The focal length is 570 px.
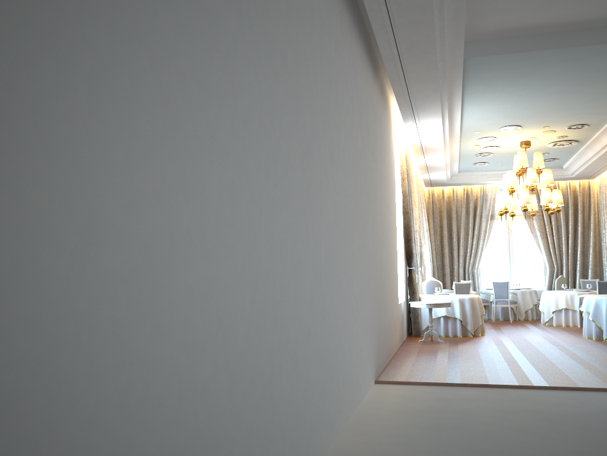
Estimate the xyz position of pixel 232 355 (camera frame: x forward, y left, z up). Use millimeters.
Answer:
(2623, 327, -586)

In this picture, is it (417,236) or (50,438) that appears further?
(417,236)

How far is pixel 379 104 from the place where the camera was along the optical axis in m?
8.62

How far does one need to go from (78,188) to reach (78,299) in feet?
1.00

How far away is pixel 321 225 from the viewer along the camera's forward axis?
449cm

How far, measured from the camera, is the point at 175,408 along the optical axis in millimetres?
2079

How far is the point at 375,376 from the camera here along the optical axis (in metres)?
7.15

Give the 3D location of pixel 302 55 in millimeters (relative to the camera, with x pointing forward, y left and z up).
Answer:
(4066, 9, 1238)

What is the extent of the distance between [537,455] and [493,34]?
560 cm

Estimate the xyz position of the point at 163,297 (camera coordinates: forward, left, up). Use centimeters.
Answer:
(202, 50, -24)

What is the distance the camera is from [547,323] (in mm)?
14131

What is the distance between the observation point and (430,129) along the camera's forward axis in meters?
10.8

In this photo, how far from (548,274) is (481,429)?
13.2 metres

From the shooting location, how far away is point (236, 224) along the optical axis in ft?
8.95

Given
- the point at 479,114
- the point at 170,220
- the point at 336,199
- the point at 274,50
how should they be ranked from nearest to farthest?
1. the point at 170,220
2. the point at 274,50
3. the point at 336,199
4. the point at 479,114

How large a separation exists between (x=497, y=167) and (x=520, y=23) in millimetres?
9341

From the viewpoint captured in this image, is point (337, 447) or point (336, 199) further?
point (336, 199)

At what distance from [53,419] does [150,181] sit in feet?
2.71

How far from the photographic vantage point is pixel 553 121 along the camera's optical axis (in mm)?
11314

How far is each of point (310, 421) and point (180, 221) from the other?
232cm

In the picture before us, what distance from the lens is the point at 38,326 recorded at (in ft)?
4.63

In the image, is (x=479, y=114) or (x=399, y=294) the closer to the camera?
(x=479, y=114)

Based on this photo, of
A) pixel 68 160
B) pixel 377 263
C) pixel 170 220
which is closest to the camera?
pixel 68 160
